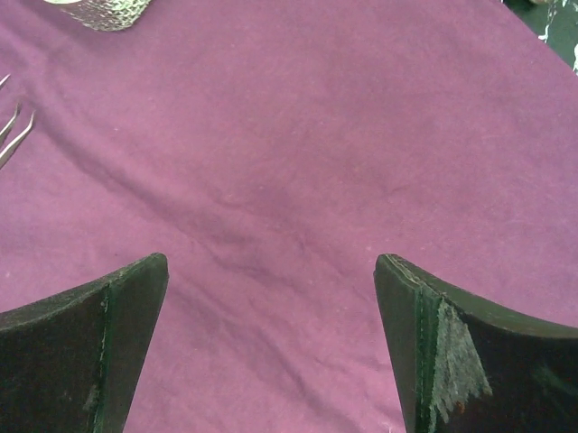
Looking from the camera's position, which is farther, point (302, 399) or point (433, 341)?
point (302, 399)

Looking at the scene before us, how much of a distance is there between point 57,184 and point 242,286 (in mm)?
162

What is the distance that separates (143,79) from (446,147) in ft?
0.786

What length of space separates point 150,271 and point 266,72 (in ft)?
0.641

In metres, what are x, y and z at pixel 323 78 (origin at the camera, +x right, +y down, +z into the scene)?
(0.026, -0.109, 0.272)

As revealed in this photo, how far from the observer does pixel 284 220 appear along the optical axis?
0.907 ft

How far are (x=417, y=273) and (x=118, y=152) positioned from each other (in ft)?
0.781

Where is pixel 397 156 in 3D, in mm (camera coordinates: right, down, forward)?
(85, -50, 277)

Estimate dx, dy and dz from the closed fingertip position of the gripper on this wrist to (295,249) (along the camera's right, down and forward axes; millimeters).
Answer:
(13, 6, 129)

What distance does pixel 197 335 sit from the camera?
0.280 m

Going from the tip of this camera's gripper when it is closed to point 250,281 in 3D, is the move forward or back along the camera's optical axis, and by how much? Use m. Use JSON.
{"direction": "forward", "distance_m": 0.129}

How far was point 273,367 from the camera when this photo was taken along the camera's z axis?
28.3cm

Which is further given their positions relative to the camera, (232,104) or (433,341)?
(232,104)

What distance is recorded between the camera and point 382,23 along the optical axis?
271mm

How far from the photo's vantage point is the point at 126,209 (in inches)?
10.70

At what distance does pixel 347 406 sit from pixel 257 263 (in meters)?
0.137

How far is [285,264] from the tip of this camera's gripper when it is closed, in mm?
130

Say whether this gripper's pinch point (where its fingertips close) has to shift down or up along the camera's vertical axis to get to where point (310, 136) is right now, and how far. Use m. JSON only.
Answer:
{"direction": "up", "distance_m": 0.081}

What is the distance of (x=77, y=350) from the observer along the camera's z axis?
3.25 inches

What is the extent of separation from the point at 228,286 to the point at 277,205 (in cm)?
7.4

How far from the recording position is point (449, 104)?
0.277 m

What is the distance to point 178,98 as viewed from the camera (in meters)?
0.268

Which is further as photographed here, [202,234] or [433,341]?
[202,234]

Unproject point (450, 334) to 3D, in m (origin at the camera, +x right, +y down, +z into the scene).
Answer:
(0.038, 0.027, 0.084)

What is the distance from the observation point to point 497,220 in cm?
28.4
